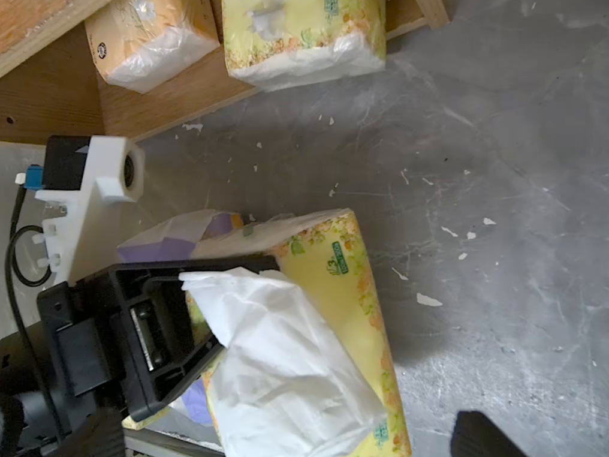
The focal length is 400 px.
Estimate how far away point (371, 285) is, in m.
0.205
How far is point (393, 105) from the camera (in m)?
0.278
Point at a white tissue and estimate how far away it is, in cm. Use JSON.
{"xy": [298, 408], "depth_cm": 15.4}
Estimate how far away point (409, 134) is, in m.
0.274
